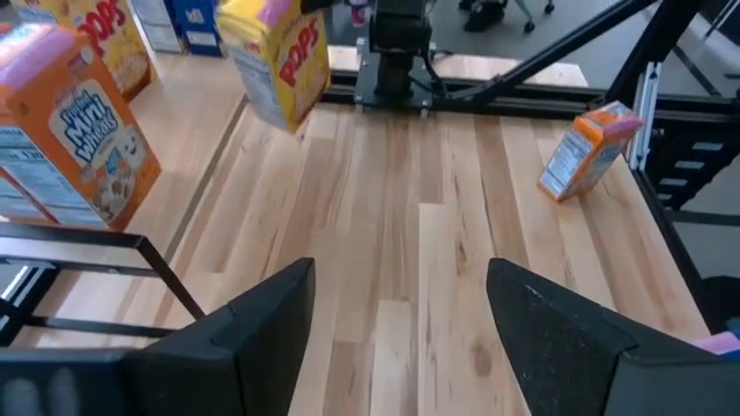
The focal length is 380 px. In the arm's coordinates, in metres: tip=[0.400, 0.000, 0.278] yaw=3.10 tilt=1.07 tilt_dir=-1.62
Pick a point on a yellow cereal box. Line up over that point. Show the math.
Yellow cereal box: pixel (273, 36)
Going straight down, the gripper lands: below the picture
Error right in the picture ≈ -0.079 m
Error up in the picture ≈ 0.200 m
Picture right, in the arm's axes = (cos(yaw), sin(yaw)) = (cos(3.10), sin(3.10)) = (-0.999, 0.042)
Picture up, in the arm's axes = (-sin(yaw), cos(yaw)) = (-0.042, -0.999)
Move = error right · picture right + error up · picture up = -0.079 · (-0.999, 0.042) + 0.200 · (-0.042, -0.999) = (0.071, -0.203) m
New position = tip + move = (0.400, 0.000) + (0.071, -0.203) = (0.471, -0.203) m
Length of the move = √(0.071² + (-0.203)²) = 0.215 m
Lined up to begin with (within 0.02 m)? 0.215 ≥ 0.02, so no
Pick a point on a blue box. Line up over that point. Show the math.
Blue box: pixel (201, 38)
Going straight down, the gripper lands: below the picture
Error right in the picture ≈ -0.205 m
Error up in the picture ≈ 0.368 m
Picture right, in the arm's axes = (cos(yaw), sin(yaw)) = (cos(3.10), sin(3.10)) = (-0.999, 0.042)
Picture up, in the arm's axes = (-sin(yaw), cos(yaw)) = (-0.042, -0.999)
Move = error right · picture right + error up · picture up = -0.205 · (-0.999, 0.042) + 0.368 · (-0.042, -0.999) = (0.189, -0.376) m
New position = tip + move = (0.400, 0.000) + (0.189, -0.376) = (0.589, -0.376) m
Length of the move = √(0.189² + (-0.376)²) = 0.421 m
Lined up to begin with (within 0.02 m)? 0.421 ≥ 0.02, so no
